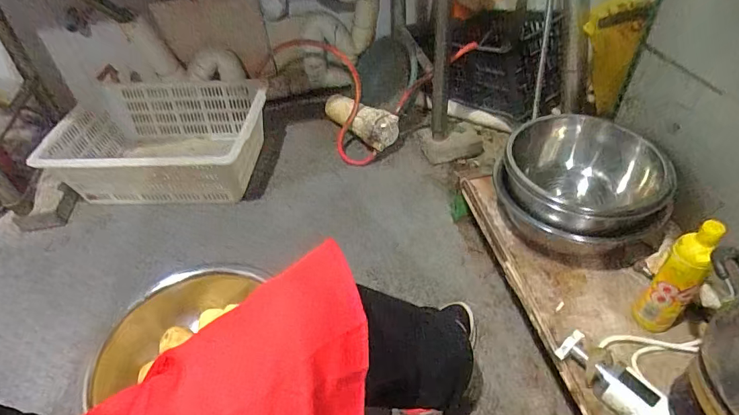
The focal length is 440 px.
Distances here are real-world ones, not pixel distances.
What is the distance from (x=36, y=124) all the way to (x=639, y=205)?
1772 millimetres

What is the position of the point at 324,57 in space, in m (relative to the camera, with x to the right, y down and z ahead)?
(-0.149, -0.500, 1.471)

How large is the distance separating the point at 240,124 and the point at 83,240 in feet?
1.770

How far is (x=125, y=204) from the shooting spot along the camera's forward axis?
121.8 cm

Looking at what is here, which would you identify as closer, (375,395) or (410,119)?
(375,395)

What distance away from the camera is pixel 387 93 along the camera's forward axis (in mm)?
1509

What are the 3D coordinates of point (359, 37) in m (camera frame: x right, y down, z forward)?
(-0.034, -0.595, 1.543)

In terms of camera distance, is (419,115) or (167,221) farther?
(419,115)

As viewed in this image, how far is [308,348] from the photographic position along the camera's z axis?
39.4 cm

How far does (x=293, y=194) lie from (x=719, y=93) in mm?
940

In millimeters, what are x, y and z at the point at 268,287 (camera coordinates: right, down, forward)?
(-98, 77, 430)

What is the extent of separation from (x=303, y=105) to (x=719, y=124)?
1.168 m

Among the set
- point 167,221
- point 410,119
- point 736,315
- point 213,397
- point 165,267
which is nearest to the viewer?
point 213,397

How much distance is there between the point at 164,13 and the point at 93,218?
61.5cm

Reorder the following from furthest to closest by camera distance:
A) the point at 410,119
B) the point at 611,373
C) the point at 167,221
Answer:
the point at 410,119 > the point at 167,221 > the point at 611,373

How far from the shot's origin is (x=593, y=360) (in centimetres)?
66.8

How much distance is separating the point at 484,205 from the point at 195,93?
0.941 metres

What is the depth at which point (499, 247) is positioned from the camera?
0.890 m

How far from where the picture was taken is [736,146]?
75.1 centimetres

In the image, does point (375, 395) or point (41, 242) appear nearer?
point (375, 395)

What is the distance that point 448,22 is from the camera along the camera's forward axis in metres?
1.545

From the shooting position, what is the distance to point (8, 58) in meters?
1.272

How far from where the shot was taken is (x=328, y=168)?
4.256 ft
